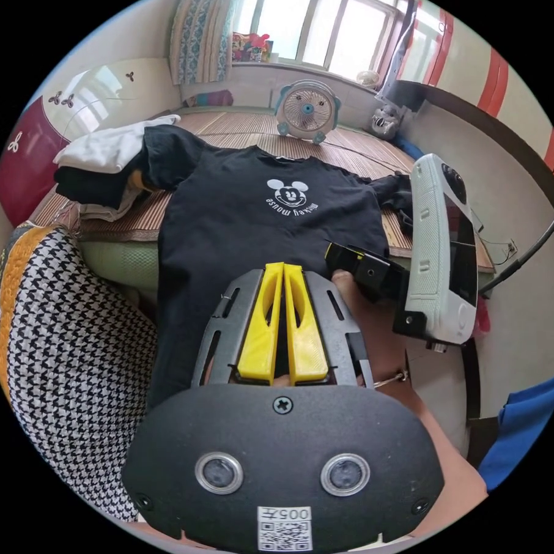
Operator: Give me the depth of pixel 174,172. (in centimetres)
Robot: 41.8 centimetres
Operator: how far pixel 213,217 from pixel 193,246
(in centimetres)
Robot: 10.2 centimetres
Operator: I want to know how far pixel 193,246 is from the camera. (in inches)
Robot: 13.4 inches
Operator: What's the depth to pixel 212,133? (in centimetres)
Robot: 73.5 centimetres
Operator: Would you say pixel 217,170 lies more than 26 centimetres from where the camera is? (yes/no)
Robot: yes
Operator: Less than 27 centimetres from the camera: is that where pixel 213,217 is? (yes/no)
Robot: no
